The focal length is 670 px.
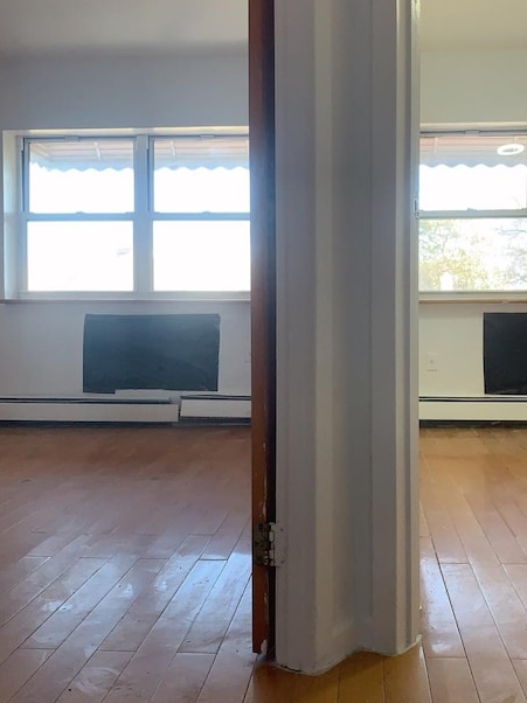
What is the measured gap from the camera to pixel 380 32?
5.15ft

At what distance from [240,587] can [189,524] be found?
2.24ft

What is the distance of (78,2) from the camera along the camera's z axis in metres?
4.12

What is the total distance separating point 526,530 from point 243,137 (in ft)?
11.9

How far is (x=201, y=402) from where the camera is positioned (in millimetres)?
5006

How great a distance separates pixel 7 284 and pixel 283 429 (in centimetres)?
427

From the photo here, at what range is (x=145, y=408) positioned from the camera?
5074 mm

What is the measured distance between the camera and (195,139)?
5.14m

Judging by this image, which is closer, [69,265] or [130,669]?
[130,669]

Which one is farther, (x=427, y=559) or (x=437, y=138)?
(x=437, y=138)

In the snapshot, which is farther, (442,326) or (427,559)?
(442,326)

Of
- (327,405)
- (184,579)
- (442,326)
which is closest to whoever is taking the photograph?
(327,405)

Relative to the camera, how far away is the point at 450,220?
4.85 m

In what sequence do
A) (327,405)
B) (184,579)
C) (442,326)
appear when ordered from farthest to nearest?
(442,326), (184,579), (327,405)

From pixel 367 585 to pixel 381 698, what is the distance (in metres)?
0.27

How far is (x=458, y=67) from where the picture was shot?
4702 millimetres

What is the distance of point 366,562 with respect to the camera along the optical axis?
165cm

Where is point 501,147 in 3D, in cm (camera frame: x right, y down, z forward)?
(178, -152, 484)

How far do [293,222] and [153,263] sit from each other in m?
3.81

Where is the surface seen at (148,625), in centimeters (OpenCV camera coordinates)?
(-31, 74, 184)

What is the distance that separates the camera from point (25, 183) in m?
5.39

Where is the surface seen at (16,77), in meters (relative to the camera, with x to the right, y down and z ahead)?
(-1.85, -2.07, 5.13)

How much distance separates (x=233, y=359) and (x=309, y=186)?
3.54 m
